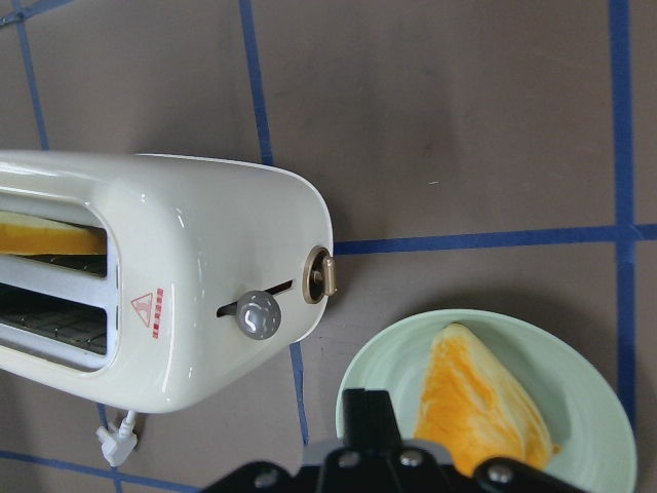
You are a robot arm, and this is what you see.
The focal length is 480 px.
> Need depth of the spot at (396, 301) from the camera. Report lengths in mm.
Roughly 371 mm from the viewpoint.
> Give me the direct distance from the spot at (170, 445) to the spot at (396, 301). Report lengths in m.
0.293 m
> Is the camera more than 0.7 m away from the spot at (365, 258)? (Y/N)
N
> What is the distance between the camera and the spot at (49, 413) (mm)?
551 mm.
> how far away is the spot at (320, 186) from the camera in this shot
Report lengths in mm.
Somewhere near 375 mm.
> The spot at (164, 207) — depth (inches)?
The depth is 9.1 in.
